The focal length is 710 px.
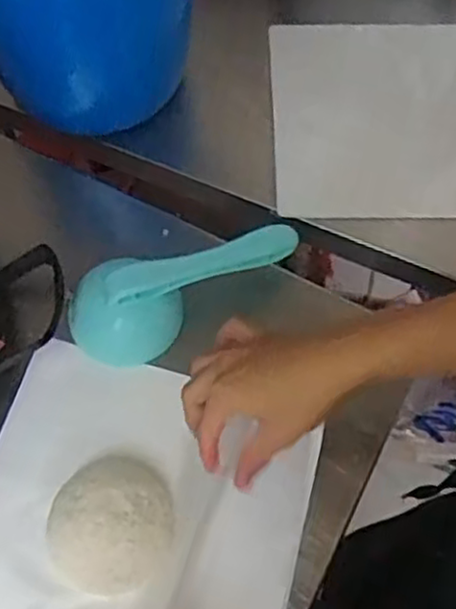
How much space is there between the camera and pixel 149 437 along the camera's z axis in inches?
22.92

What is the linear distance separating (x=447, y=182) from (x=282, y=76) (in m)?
0.211

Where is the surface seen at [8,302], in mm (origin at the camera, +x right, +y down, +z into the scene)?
(-198, -2, 631)

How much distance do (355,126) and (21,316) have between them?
1.238 ft

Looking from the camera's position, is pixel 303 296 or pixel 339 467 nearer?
pixel 339 467

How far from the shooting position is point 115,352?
0.609 m

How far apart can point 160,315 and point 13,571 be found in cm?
22.6

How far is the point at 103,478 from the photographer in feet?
1.742

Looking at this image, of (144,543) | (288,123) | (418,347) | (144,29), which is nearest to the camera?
(418,347)

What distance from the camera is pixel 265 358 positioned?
18.30 inches

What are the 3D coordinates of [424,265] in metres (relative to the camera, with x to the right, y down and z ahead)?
(0.183, -0.037, 0.664)

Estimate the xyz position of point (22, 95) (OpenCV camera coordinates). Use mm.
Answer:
(-205, -208, 686)

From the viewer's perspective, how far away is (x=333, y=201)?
0.679 m

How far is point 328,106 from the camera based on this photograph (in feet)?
2.378

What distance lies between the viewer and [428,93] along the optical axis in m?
0.750

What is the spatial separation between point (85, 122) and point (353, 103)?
0.278 metres

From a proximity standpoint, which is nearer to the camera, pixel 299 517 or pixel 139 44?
pixel 299 517

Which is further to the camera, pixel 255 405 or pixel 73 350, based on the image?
pixel 73 350

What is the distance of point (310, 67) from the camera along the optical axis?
2.467 feet

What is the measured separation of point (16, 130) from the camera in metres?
0.736

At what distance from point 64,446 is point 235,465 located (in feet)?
0.525

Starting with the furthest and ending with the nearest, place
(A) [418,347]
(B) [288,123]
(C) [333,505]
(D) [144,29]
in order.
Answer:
(B) [288,123], (D) [144,29], (C) [333,505], (A) [418,347]

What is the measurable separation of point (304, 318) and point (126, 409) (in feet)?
0.605
